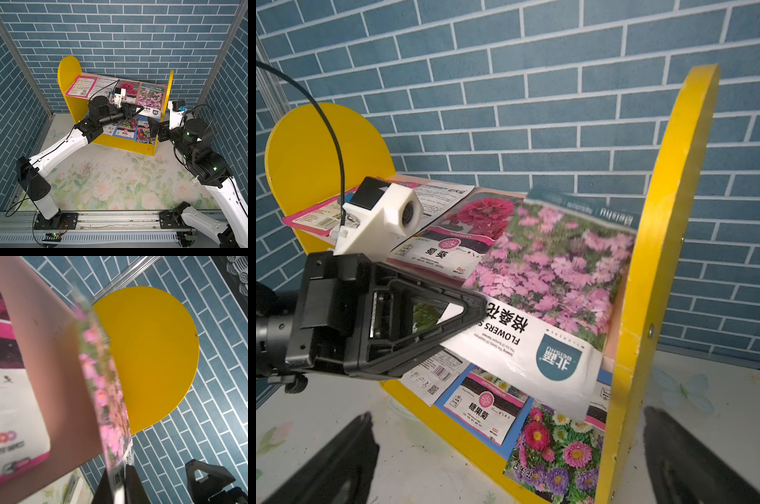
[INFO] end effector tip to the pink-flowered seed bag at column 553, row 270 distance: 140 millimeters.
